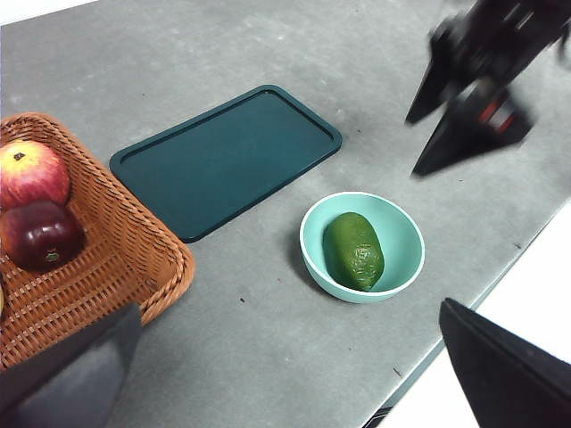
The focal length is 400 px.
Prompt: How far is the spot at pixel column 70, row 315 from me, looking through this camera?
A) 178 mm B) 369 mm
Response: B) 369 mm

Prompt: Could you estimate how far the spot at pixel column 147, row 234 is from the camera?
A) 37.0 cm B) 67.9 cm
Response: A) 37.0 cm

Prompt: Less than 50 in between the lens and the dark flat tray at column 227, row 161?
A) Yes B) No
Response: A) Yes

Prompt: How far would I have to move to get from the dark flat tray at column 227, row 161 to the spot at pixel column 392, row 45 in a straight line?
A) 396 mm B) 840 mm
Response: A) 396 mm

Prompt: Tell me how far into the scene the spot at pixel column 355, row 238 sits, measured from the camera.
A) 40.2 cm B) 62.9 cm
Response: A) 40.2 cm

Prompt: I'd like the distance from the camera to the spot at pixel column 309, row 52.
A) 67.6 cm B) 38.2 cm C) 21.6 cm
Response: A) 67.6 cm

